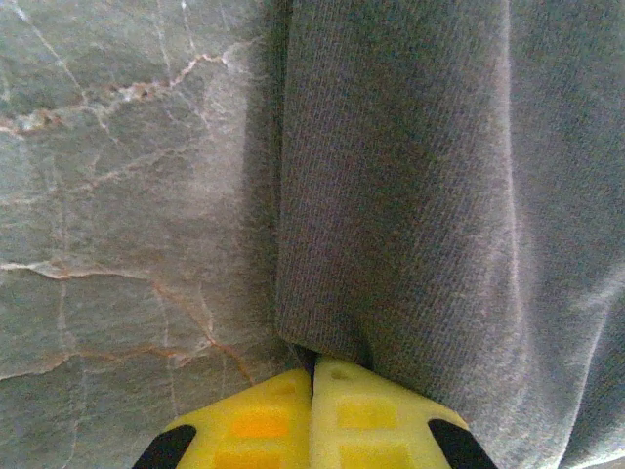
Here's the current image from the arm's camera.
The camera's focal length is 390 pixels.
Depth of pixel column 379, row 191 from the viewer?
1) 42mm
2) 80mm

2

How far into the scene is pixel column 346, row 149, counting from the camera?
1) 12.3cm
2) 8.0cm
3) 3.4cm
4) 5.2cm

2

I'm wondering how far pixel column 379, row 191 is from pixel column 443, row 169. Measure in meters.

0.013m

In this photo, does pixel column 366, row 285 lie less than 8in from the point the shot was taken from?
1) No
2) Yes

2

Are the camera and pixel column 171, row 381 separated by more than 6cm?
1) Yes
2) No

1

